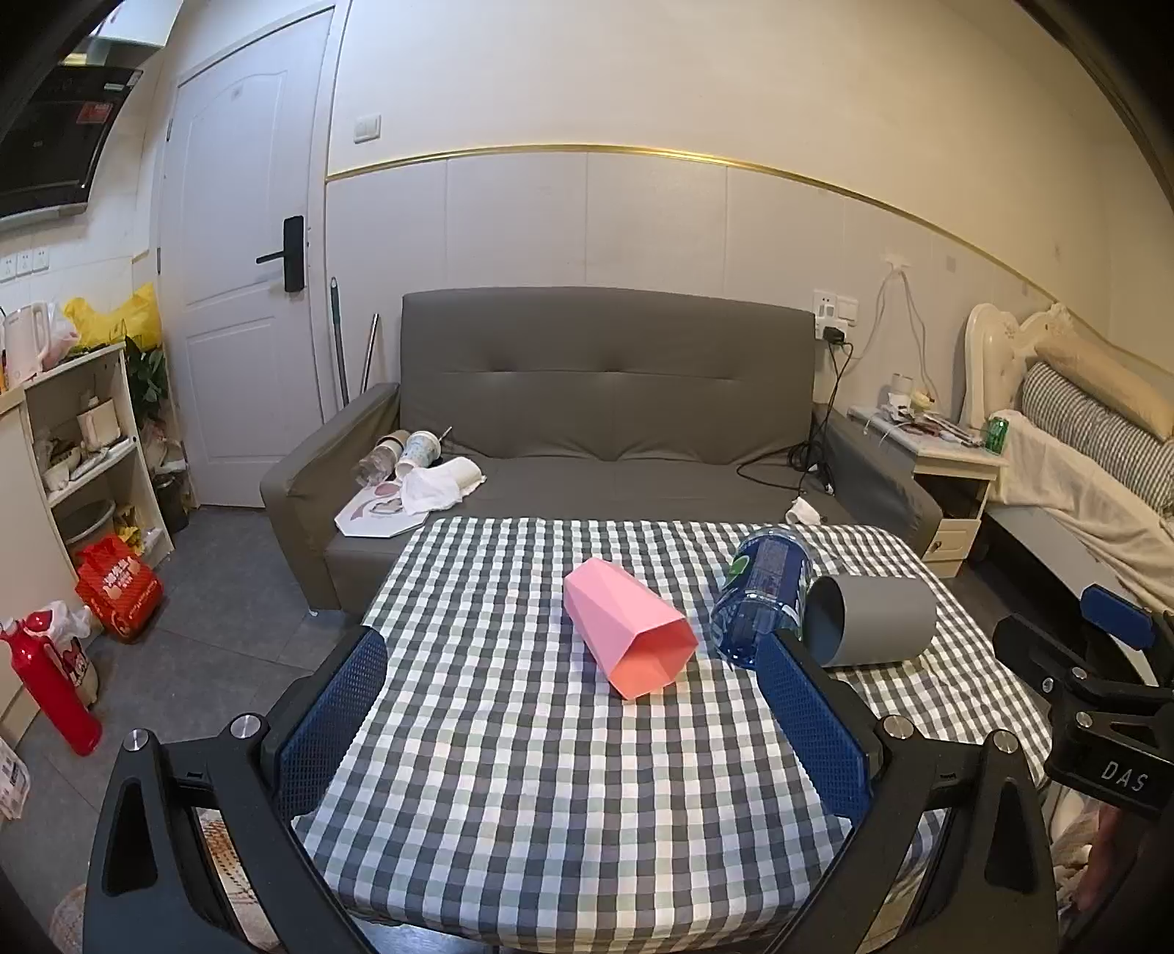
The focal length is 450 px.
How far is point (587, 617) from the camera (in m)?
0.300
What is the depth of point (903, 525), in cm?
76.0
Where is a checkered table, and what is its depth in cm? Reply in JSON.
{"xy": [514, 771], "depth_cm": 22.7}
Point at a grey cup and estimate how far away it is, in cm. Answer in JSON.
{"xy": [874, 621], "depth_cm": 26.0}
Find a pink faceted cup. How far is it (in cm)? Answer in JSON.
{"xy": [629, 637], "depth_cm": 26.2}
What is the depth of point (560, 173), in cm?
99.4
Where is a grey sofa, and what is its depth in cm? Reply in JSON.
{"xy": [602, 412], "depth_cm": 115.8}
